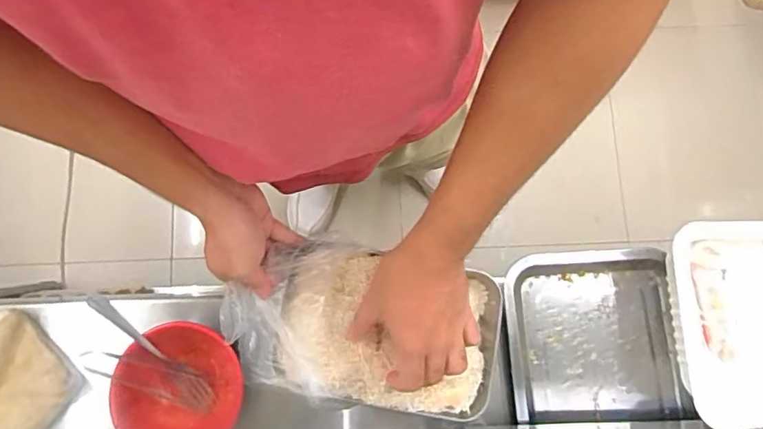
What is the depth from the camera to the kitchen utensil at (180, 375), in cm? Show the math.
Edge pixels: (85, 299), (212, 404)
True size parallel to the image plane ≈ 16.9 cm
Apparent size = √((212 − 85)² + (404 − 299)²) = 165 px
Focal length ≈ 530 px
Depth = focal length × true size ÷ apparent size = 530 × 16.9 ÷ 165 = 54.3 cm
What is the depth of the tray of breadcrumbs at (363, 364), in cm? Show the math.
Edge pixels: (278, 306), (483, 353)
True size parallel to the image plane ≈ 21.7 cm
Apparent size = √((483 − 278)² + (353 − 306)²) = 210 px
Depth = focal length × true size ÷ apparent size = 530 × 21.7 ÷ 210 = 54.8 cm
